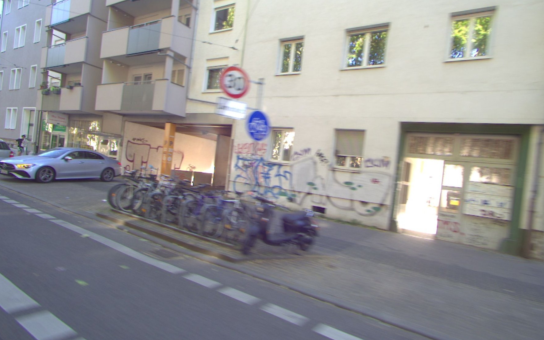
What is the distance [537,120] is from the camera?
779 cm

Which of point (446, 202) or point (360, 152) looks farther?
point (360, 152)

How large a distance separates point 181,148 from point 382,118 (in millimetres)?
15546

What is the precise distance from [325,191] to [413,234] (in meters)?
3.19

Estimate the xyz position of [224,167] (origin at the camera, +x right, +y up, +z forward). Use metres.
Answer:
(-3.04, 0.14, 19.67)

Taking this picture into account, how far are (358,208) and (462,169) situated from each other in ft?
10.9

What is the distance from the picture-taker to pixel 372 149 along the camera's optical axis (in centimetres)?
1001

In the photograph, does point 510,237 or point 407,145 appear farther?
point 407,145

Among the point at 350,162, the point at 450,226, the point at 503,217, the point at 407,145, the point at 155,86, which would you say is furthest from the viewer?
the point at 155,86

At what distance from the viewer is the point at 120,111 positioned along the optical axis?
15831 millimetres

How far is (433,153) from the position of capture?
31.4ft

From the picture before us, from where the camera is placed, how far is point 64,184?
12.4 meters

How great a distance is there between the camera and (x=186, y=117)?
15310 mm

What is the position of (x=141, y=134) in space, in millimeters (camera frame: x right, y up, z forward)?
(-8093, 2139, 19078)

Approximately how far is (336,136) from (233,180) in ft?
16.0

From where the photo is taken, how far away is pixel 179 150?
21.6 m

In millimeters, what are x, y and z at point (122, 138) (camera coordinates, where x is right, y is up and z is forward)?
(-8848, 1784, 18177)

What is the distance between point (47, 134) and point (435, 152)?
27.3 metres

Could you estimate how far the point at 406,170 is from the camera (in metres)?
10.4

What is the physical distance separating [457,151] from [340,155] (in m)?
3.63

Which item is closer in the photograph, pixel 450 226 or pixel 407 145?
pixel 450 226

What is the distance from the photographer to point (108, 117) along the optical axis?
63.0ft

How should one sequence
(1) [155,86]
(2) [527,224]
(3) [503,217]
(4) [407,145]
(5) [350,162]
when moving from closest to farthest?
(2) [527,224] → (3) [503,217] → (4) [407,145] → (5) [350,162] → (1) [155,86]
